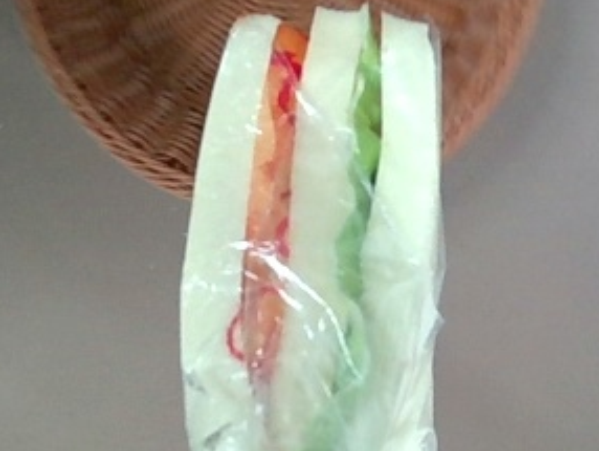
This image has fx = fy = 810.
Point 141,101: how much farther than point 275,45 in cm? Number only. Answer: 34.7
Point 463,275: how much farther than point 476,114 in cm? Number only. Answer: 9.1
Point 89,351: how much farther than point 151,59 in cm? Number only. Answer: 9.2
